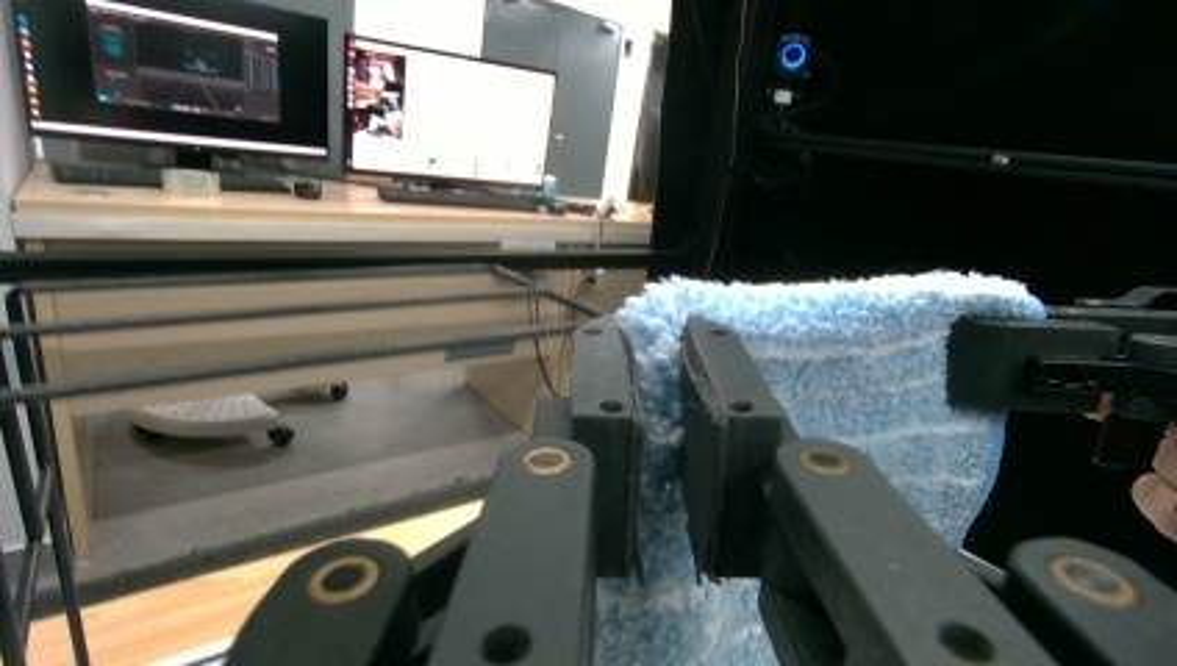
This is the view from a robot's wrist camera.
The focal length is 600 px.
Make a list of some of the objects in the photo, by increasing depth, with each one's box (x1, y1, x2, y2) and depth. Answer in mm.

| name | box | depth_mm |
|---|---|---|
| wooden desk | [11, 164, 650, 558] | 1015 |
| black keyboard | [50, 164, 291, 194] | 1188 |
| black computer mouse | [291, 180, 322, 200] | 1422 |
| black computer monitor | [11, 0, 330, 166] | 1424 |
| white office chair base | [128, 394, 294, 447] | 1656 |
| black computer monitor | [341, 33, 555, 186] | 1673 |
| black keyboard | [378, 183, 547, 214] | 1719 |

